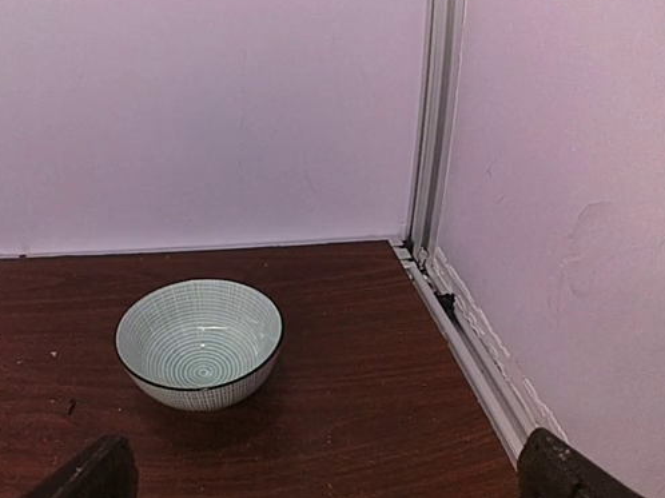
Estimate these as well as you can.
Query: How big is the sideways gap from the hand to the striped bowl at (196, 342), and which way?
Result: left by 89 millimetres
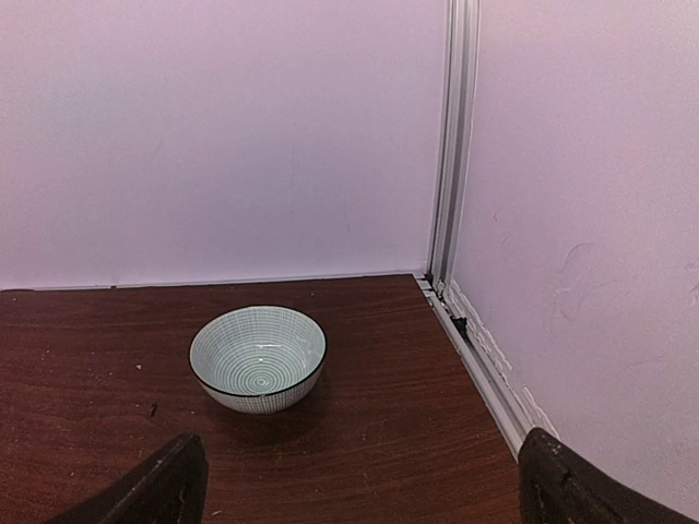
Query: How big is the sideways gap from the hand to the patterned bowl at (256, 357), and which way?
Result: left by 89 millimetres
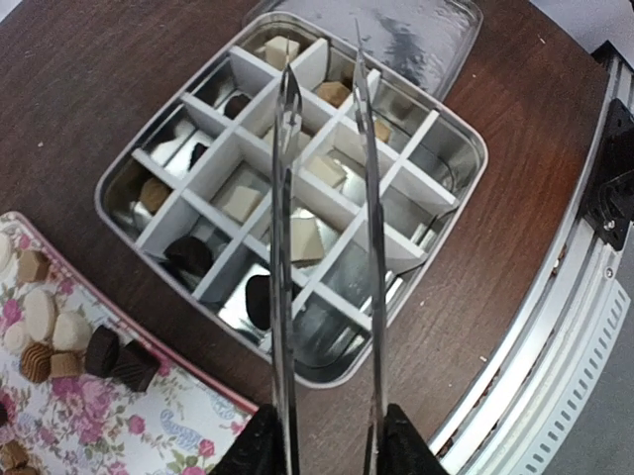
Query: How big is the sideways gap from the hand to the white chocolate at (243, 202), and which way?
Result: left by 50 millimetres
